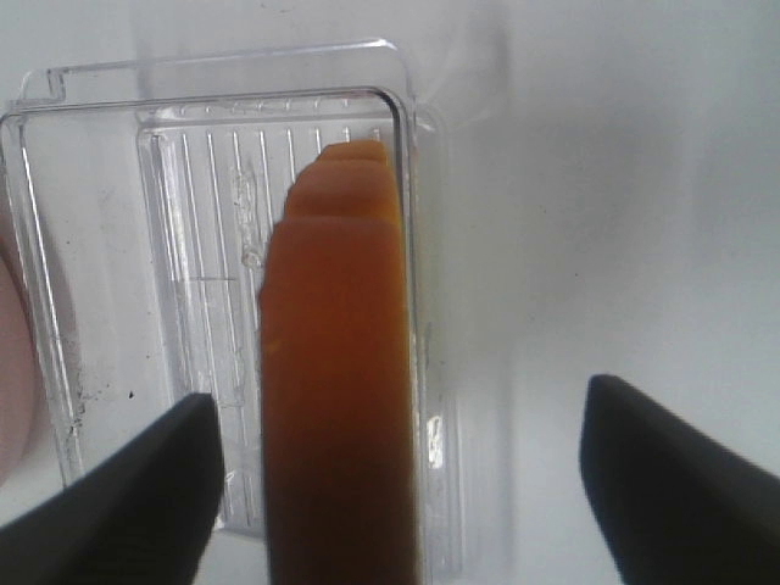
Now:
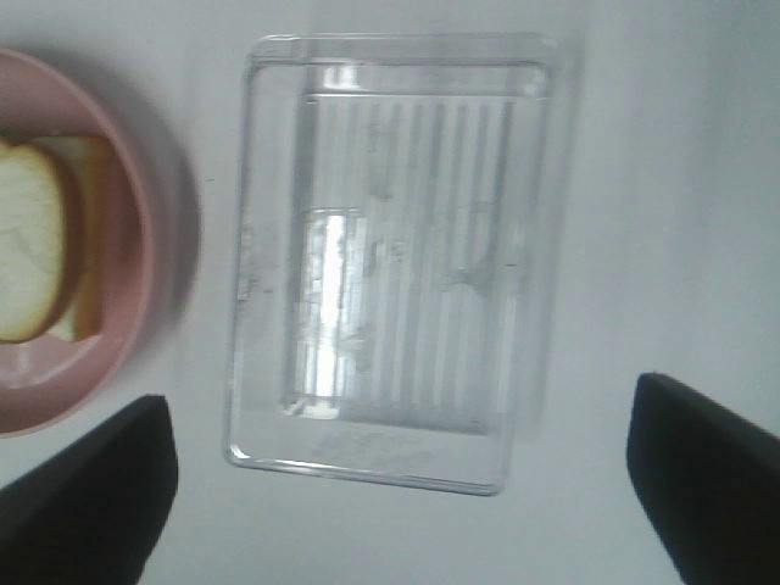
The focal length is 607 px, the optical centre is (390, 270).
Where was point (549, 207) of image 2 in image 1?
[478, 271]
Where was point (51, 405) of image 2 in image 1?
out of view
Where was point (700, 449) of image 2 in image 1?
on the gripper
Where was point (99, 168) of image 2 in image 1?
out of view
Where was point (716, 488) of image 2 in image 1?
on the gripper
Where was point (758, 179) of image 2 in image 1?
out of view
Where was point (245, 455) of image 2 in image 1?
hidden
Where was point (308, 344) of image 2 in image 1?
hidden
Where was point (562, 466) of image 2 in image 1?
out of view
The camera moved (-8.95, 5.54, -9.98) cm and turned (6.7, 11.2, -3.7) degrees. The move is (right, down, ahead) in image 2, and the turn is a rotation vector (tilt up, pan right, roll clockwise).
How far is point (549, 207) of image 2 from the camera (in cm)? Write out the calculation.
Match in image 1: (478, 271)
Lens distortion: small
Corrected for the turn = (478, 271) rotated by (-6.7, -11.2, 3.7) degrees = (356, 344)
Parallax in x = 356 − 549 = -193 px
Pixels from centre = 356 − 390 = -34 px
Depth = (focal length × move right − pixels from centre × move ahead) / parallax = (607 × (-8.95) − (-34) × (-9.98)) / (-193) = (-5432.65 − 339.32) / (-193) = -5771.97 / (-193) = 29.9 cm
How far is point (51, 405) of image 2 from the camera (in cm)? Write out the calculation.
Match in image 1: out of view, so can't triangulate
Estimated depth ≈ 34.0 cm
